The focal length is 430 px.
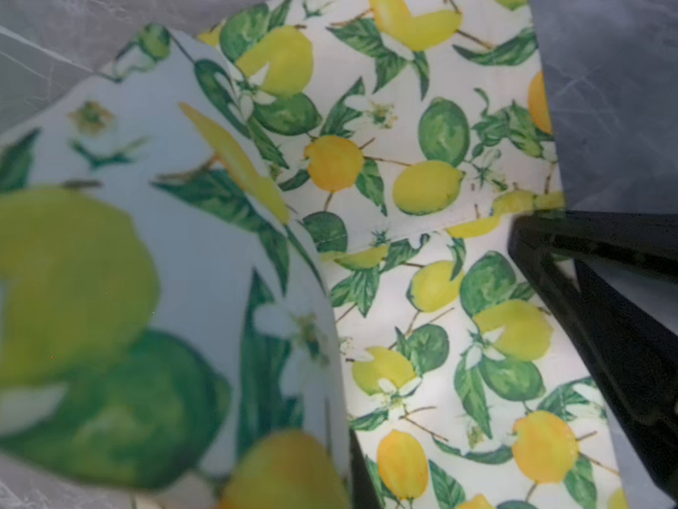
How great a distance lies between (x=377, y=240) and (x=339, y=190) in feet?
0.076

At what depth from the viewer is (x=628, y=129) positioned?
156 mm

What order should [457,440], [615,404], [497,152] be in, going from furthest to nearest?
1. [457,440]
2. [497,152]
3. [615,404]

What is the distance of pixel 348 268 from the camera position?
0.168 metres

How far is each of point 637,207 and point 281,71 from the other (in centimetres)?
13.6

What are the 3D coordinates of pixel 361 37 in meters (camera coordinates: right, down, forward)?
(0.007, -0.066, 0.135)

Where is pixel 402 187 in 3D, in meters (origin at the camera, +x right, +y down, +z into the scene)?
(0.023, -0.024, 0.159)

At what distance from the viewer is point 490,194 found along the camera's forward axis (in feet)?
0.515

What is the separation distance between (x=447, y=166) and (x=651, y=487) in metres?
0.140

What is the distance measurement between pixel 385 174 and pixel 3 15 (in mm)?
193

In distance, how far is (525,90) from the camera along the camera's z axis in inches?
5.47

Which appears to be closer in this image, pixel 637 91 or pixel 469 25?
pixel 469 25

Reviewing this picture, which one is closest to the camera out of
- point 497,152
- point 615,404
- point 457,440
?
point 615,404

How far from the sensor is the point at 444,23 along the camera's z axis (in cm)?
13.1

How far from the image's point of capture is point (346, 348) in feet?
0.574

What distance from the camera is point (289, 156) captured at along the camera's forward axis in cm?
15.6

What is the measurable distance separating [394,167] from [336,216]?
2.8 centimetres

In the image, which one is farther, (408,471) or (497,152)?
(408,471)

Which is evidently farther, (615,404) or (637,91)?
(637,91)

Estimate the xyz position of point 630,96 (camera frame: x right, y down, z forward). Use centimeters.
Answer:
(10.3, -5.3, 15.4)

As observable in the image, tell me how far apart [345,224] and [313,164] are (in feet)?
0.080

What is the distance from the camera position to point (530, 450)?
6.90 inches

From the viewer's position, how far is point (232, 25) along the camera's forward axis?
142 mm
